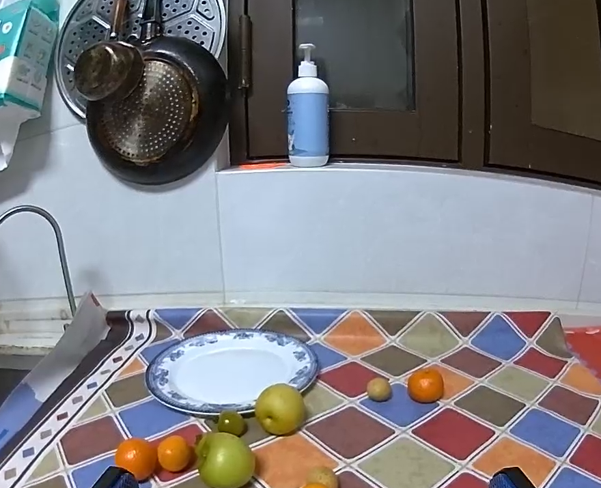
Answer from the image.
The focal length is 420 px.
What's the depth of the soap bottle at pixel (307, 110) in this frame? Round it.
23 inches
Please report the distance between the lens and point (467, 487). Round it.
12 inches
distance from camera to point (181, 76)? Round it.
21 inches
hey which is further back, point (532, 357) or point (301, 4)
Point (301, 4)
So how far away from us is point (182, 375) in this picture? Round it.
20 inches
How far from the camera would you say point (17, 87) is? Round it.
20 inches
Say how far point (181, 76) is from the soap bottle at pixel (307, 110). Round it.
7 inches
